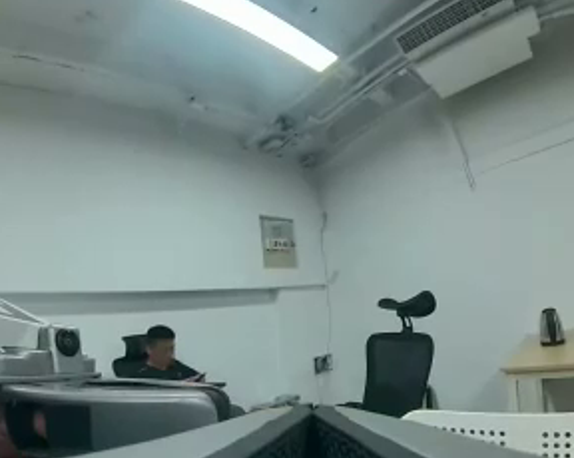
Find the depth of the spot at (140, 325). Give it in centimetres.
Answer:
226.2
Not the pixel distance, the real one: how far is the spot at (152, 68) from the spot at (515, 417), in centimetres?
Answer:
313.1
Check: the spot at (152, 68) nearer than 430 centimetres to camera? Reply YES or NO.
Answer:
YES.
